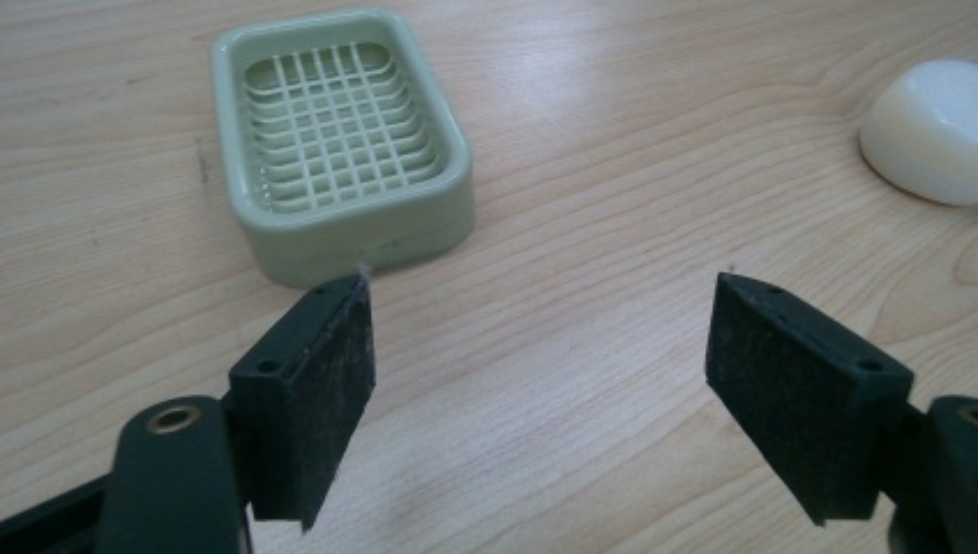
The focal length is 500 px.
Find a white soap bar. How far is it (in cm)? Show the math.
Pixel: (919, 135)
Endpoints: (919, 65), (919, 195)
Size in pixels = 195 - 65 = 130 px
Real size ≈ 5.8 cm
Depth = focal length · real size / size in pixels = 500 · 5.8 / 130 = 22.3 cm
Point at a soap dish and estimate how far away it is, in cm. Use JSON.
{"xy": [344, 146], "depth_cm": 19.9}
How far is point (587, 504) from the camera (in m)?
0.149
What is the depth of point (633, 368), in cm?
17.4
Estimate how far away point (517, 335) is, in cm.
17.8
